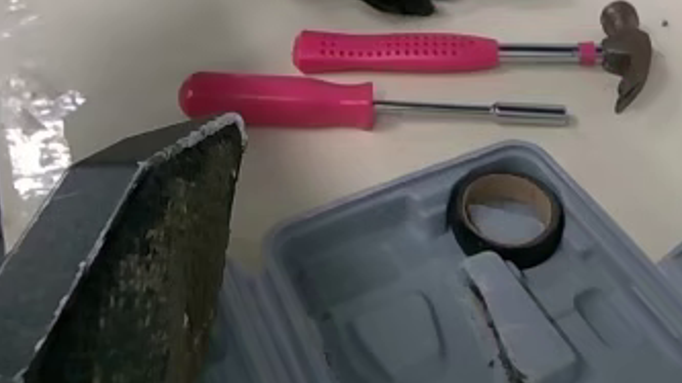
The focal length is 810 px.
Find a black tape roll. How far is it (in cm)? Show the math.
Location: (482, 187)
Edges: (448, 202), (561, 232)
Size in pixels = √((561 - 448)² + (232 - 202)²) = 117 px
True size ≈ 4.3 cm
Distance = focal length · true size / size in pixels = 810 · 4.3 / 117 = 29.8 cm
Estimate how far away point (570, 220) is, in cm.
30.9
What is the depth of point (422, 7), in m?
0.436
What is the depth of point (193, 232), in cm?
8.3
